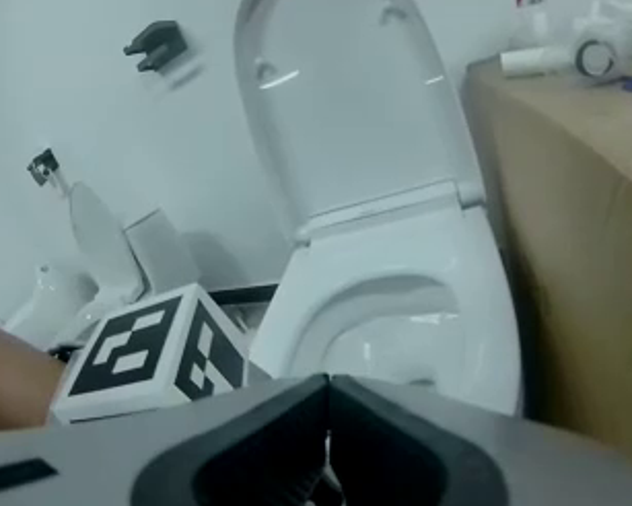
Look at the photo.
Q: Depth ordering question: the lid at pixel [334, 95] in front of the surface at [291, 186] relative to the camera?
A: yes
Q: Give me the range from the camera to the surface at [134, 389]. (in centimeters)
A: 10.4
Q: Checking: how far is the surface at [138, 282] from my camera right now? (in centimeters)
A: 98.3
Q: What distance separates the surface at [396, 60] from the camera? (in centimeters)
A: 45.4
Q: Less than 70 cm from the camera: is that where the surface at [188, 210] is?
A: no
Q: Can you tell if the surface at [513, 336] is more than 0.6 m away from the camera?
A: no
